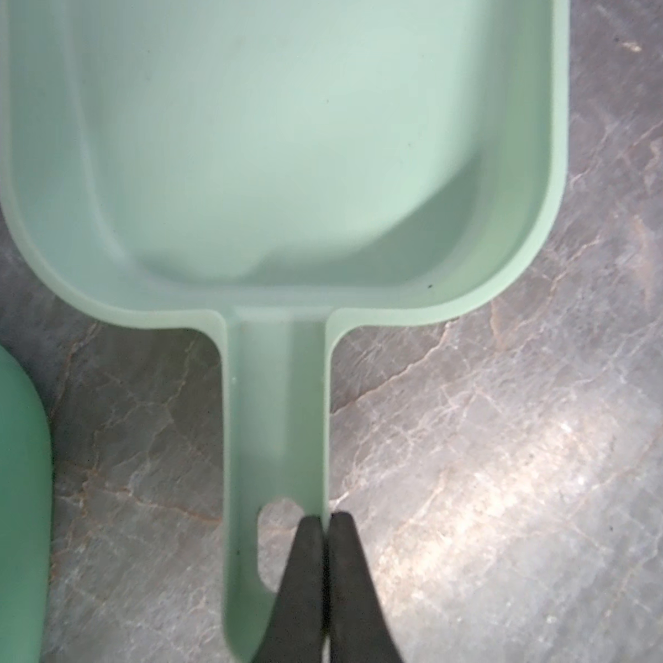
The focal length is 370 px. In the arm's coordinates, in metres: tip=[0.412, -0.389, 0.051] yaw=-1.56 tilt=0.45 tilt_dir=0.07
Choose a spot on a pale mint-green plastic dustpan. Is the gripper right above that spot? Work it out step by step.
Pale mint-green plastic dustpan: at (276, 173)
Going straight down, the gripper lands at: (317, 483)
Offset right in the picture ≈ -0.012 m
Offset up in the picture ≈ 0.096 m
Picture right, in the arm's axes = (cos(yaw), sin(yaw)) = (cos(-1.56), sin(-1.56)) = (0.011, -1.000)
Picture up, in the arm's axes = (-sin(yaw), cos(yaw)) = (1.000, 0.011)
Move = offset right × picture right + offset up × picture up = -0.012 × (0.011, -1.000) + 0.096 × (1.000, 0.011) = (0.096, 0.013) m
Goal = tip + move = (0.412, -0.389) + (0.096, 0.013) = (0.508, -0.376) m
Length of the move = √(0.096² + 0.013²) = 0.097 m
Lined up (within 0.02 m)? 0.097 ≥ 0.02, so no
